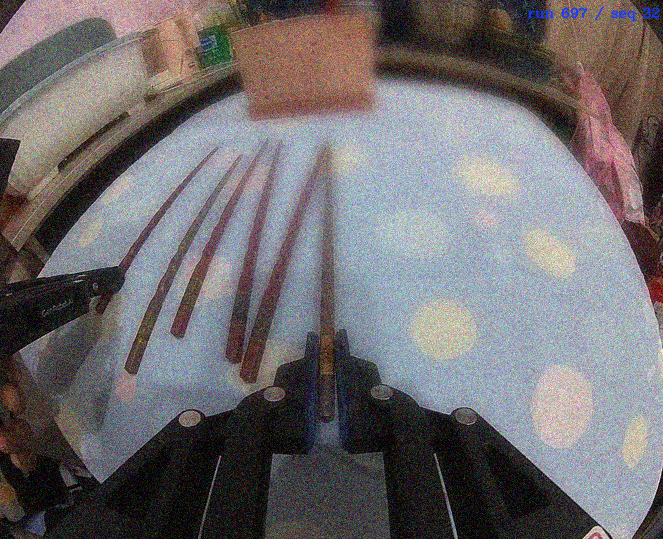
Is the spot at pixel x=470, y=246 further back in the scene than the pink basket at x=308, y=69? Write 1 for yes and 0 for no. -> 0
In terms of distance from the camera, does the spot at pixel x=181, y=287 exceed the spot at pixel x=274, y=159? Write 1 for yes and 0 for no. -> 0
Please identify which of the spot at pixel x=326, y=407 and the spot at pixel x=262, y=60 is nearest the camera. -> spot at pixel x=326, y=407
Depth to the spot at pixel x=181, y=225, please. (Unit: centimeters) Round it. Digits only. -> 21
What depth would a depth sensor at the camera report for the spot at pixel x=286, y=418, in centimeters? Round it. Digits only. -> 7
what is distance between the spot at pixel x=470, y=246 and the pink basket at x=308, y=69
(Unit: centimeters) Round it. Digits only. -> 30
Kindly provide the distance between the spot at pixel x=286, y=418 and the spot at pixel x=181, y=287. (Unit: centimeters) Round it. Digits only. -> 13
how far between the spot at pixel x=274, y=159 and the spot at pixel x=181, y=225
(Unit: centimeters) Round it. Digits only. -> 11
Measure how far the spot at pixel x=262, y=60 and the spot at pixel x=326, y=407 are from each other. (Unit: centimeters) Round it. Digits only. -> 39
